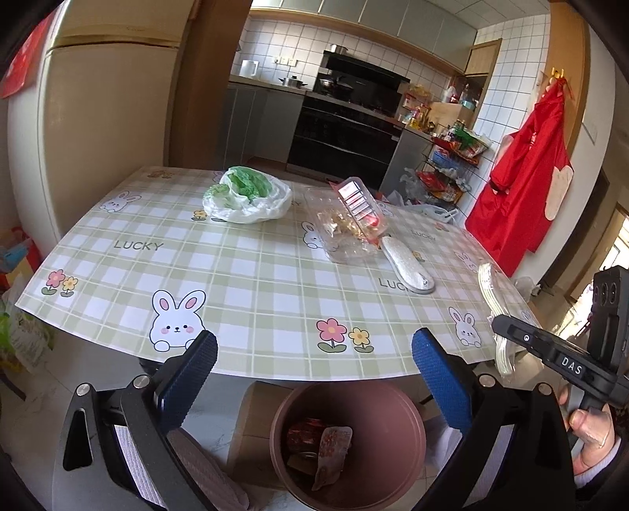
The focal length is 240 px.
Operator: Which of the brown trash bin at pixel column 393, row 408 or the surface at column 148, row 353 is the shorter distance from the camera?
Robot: the surface at column 148, row 353
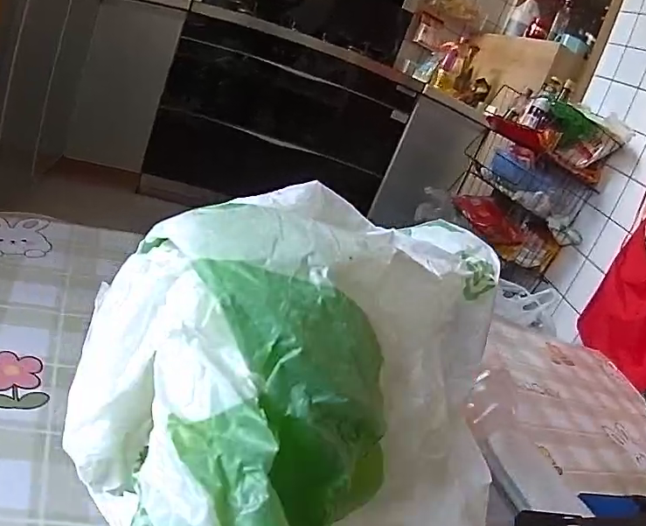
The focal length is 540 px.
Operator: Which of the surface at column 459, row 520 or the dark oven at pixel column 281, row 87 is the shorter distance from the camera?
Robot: the surface at column 459, row 520
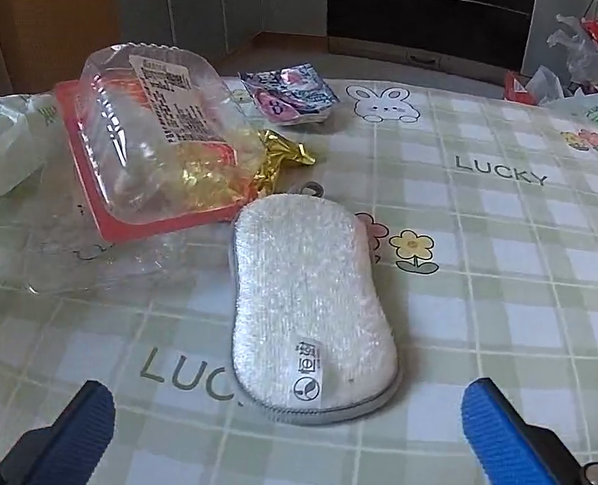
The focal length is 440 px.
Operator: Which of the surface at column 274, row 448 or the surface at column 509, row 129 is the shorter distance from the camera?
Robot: the surface at column 274, row 448
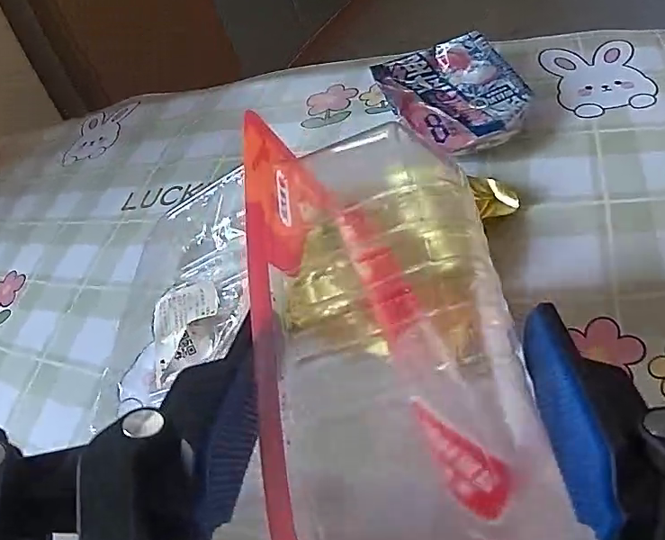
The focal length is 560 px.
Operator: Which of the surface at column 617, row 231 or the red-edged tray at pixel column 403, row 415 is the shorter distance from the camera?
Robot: the red-edged tray at pixel column 403, row 415
